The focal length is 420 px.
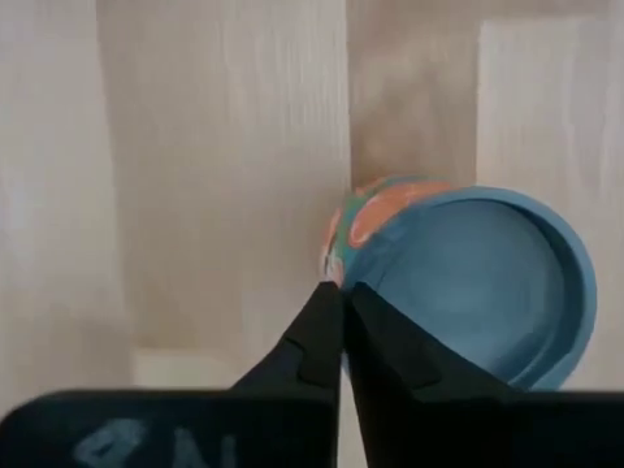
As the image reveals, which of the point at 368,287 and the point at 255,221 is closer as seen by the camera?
the point at 368,287

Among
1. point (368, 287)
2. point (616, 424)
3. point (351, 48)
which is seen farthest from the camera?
point (351, 48)

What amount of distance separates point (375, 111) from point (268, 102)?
0.040 metres

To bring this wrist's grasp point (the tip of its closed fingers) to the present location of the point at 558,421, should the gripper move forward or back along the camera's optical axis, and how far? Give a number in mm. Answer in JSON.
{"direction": "back", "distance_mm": 74}

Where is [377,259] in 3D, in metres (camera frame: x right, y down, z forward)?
(0.017, 0.007, 0.113)

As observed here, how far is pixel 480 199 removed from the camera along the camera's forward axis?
11.5 cm

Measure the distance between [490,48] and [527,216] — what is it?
73 mm

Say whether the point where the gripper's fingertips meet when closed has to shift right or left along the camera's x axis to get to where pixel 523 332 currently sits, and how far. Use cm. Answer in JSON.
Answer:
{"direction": "right", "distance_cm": 5.2}

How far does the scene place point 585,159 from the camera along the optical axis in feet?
0.523

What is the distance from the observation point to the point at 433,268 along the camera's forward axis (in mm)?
118

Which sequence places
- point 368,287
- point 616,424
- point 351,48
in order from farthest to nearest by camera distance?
point 351,48 > point 368,287 > point 616,424

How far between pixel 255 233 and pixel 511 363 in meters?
0.097

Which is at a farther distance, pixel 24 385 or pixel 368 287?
pixel 24 385

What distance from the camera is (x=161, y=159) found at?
16.0 cm

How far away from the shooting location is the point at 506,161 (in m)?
0.159

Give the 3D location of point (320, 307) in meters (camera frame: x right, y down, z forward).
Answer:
(0.002, 0.015, 0.087)

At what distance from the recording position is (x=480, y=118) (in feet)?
0.516

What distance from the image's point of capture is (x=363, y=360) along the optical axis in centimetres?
8.2

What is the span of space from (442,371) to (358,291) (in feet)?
0.120

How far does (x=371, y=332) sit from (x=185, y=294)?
0.356ft

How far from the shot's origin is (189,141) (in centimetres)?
15.9

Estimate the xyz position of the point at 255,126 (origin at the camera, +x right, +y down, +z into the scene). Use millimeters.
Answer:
(-21, -40, 158)

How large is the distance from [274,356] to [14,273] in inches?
5.94

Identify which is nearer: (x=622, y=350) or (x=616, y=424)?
(x=616, y=424)

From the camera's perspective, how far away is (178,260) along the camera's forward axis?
165 mm

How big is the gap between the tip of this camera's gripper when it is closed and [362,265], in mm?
12

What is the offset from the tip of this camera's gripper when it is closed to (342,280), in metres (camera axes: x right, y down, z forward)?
(-0.001, -0.007, -0.001)
